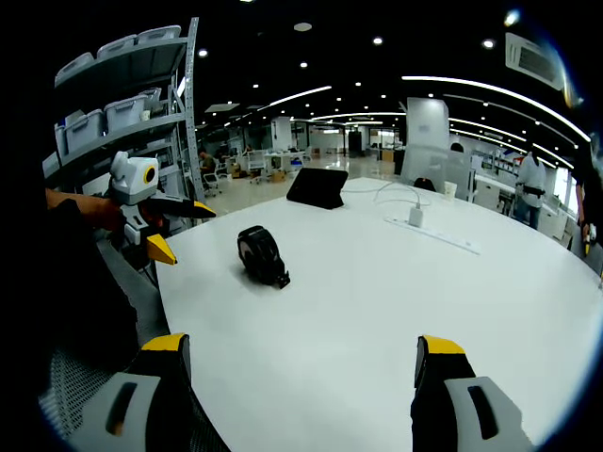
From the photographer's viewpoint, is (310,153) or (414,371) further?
(310,153)

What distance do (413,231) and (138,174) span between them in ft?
1.968

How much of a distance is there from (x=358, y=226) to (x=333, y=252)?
0.153 meters

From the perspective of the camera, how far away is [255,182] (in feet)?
13.980

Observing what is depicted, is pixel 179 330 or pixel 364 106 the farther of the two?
pixel 364 106

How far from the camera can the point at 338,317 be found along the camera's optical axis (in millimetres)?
258

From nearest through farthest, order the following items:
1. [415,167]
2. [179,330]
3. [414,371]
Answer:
1. [414,371]
2. [179,330]
3. [415,167]

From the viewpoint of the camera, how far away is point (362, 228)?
50.8 cm

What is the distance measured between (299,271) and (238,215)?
0.384 meters

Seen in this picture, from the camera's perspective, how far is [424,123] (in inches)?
151.35

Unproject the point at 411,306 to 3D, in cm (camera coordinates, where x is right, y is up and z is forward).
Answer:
(16.3, -10.2, 25.8)

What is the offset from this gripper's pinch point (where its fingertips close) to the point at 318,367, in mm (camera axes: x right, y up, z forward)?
(14, -83, 66)

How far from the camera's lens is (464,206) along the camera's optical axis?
2.205ft

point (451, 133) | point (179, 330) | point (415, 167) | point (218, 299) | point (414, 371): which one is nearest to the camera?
point (414, 371)

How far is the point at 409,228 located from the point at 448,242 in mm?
119

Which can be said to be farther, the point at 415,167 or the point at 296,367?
the point at 415,167

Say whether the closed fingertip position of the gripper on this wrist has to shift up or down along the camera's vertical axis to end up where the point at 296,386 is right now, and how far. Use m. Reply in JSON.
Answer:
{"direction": "down", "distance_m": 0.096}

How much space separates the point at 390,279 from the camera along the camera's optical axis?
32.0cm

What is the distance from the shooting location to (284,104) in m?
4.545

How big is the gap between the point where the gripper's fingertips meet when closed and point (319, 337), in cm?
12.4

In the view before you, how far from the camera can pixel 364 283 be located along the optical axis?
316mm

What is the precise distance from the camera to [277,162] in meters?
4.523

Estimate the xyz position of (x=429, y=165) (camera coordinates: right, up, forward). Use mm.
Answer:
(772, 455, 988)

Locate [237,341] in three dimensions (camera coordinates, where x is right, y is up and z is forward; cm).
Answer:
(-8.5, -13.3, 22.7)

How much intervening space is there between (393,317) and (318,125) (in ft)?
17.699

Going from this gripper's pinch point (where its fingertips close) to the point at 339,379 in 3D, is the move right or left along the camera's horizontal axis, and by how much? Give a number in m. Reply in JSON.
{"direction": "right", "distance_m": 0.035}

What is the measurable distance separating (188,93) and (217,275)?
3.229 ft
